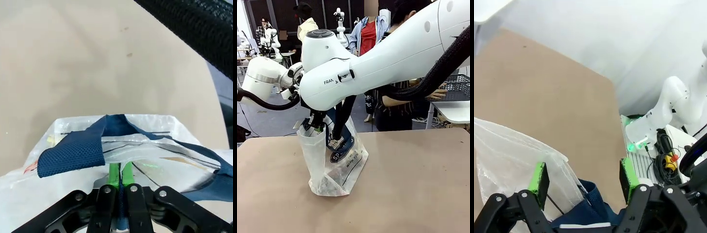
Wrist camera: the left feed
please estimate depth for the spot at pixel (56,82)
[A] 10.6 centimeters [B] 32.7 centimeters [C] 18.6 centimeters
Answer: [B] 32.7 centimeters
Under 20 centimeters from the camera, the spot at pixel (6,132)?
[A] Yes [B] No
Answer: [B] No
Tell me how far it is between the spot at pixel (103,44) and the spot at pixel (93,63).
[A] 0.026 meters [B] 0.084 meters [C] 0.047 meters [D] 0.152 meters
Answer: [C] 0.047 meters
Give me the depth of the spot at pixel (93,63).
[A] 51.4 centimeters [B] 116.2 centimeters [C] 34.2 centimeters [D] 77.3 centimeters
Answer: [C] 34.2 centimeters
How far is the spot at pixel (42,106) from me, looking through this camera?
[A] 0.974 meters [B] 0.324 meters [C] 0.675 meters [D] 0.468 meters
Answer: [B] 0.324 meters
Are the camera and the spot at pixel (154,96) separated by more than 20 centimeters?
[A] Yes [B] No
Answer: [A] Yes
